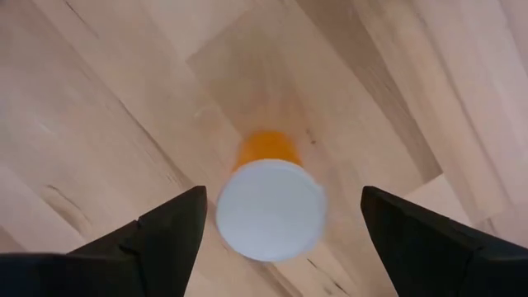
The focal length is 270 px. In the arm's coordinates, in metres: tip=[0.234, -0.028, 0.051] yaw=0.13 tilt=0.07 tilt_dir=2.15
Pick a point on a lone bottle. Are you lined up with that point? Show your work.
Lone bottle: at (270, 202)
Where the gripper would land: (288, 195)
Offset right in the picture ≈ -0.007 m
Offset up in the picture ≈ -0.002 m
Picture right, in the arm's axes = (cos(yaw), sin(yaw)) = (cos(0.13), sin(0.13)) = (0.992, 0.130)
Picture up, in the arm's axes = (-sin(yaw), cos(yaw)) = (-0.130, 0.992)
Move = offset right * picture right + offset up * picture up = -0.007 * (0.992, 0.130) + (-0.002) * (-0.130, 0.992) = (-0.007, -0.003) m
New position = tip + move = (0.234, -0.028) + (-0.007, -0.003) = (0.227, -0.031) m
Length of the move = sqrt((-0.007)^2 + (-0.003)^2) = 0.008 m
Lined up (within 0.02 m)? 0.008 < 0.02, so yes
